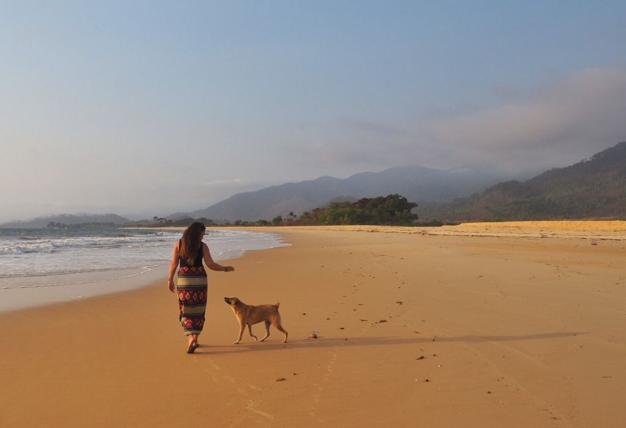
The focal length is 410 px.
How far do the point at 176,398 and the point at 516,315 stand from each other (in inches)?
207

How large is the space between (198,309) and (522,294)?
6289 mm

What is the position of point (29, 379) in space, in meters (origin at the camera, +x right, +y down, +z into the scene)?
(-2.84, 1.66, 4.09)

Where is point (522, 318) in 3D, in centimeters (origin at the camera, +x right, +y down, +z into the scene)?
(321, 161, 627)

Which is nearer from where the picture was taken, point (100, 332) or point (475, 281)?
point (100, 332)

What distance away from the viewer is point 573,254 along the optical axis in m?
15.5

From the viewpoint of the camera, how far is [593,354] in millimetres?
4652

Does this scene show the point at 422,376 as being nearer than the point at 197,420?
No

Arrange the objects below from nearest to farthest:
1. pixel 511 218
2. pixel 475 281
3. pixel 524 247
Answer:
pixel 475 281 < pixel 524 247 < pixel 511 218

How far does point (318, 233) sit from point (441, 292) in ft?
123

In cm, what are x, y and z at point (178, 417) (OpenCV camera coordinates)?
(-109, 166, 333)

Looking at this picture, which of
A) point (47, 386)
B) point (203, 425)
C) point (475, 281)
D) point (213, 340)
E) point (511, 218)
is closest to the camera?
point (203, 425)

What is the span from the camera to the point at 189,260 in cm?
510

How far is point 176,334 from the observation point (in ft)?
19.1

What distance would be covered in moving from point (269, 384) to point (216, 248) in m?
21.2

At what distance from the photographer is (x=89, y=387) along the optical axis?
3904 mm

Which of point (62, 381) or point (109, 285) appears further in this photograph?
point (109, 285)

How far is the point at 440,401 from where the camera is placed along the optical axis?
11.6 feet

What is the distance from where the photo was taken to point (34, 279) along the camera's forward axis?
10.8 meters

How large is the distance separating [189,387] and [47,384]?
140 centimetres

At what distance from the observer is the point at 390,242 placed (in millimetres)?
25688

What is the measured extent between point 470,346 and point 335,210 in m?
74.6

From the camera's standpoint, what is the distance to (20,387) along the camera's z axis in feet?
12.8
